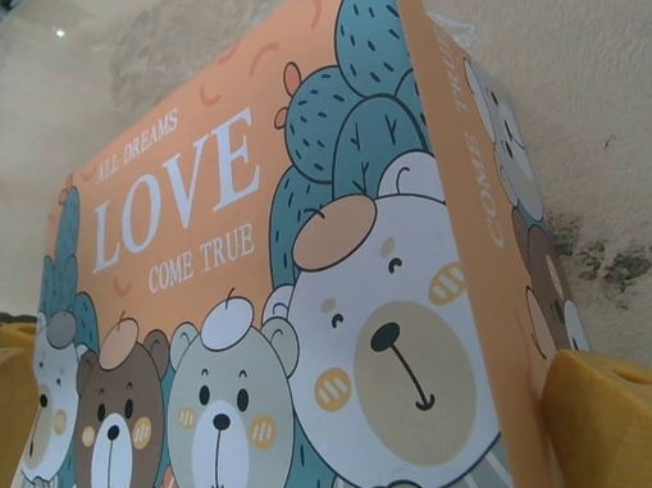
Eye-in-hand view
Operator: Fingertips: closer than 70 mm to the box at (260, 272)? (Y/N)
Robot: Y
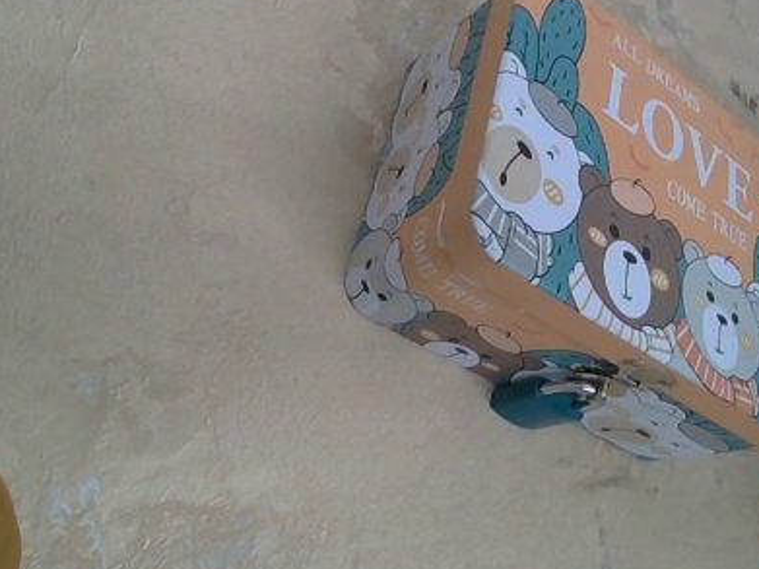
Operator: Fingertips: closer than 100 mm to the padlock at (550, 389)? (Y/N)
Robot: N
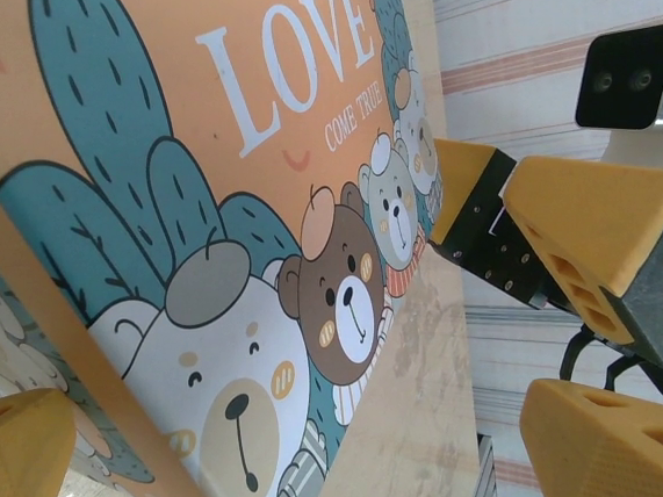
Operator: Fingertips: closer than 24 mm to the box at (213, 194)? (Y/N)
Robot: N
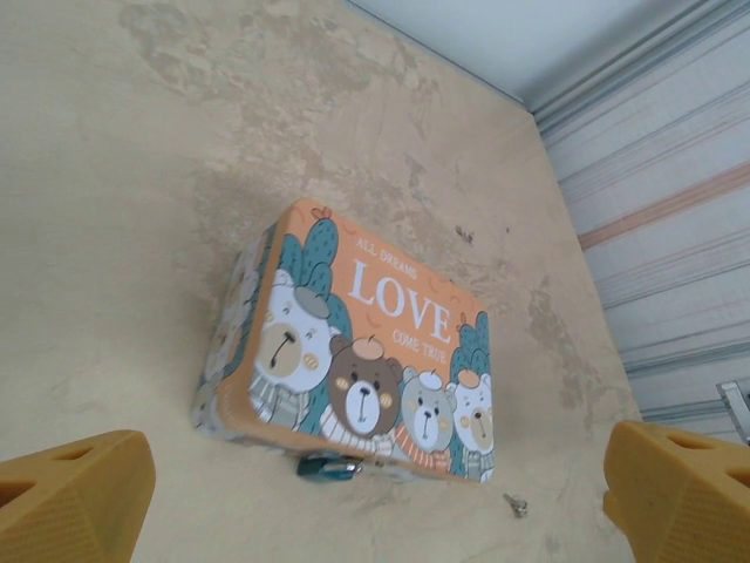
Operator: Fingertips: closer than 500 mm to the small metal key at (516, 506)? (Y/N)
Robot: Y
